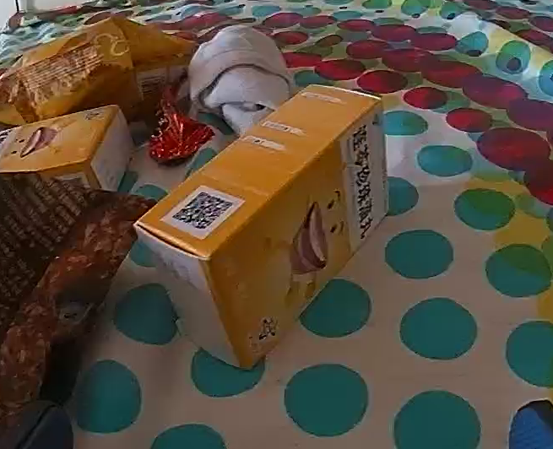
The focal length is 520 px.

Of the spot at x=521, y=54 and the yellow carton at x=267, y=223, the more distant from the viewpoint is the spot at x=521, y=54.
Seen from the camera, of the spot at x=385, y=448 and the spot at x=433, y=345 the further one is the spot at x=433, y=345.
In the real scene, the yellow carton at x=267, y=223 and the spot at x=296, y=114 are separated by 4.5 cm, point to point.
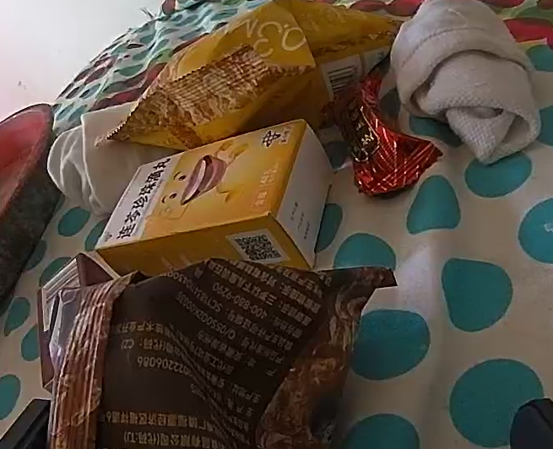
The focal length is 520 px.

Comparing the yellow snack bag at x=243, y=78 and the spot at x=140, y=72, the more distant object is the spot at x=140, y=72.
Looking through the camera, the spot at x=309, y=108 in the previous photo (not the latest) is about 16.6 cm away.
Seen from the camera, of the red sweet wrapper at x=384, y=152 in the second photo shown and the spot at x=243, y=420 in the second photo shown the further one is the red sweet wrapper at x=384, y=152 in the second photo shown.
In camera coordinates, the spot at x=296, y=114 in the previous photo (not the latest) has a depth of 16.5 cm.
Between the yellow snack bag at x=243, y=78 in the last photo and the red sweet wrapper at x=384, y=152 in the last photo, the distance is 6.1 cm.
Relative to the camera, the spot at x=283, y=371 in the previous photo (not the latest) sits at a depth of 15.3 cm.
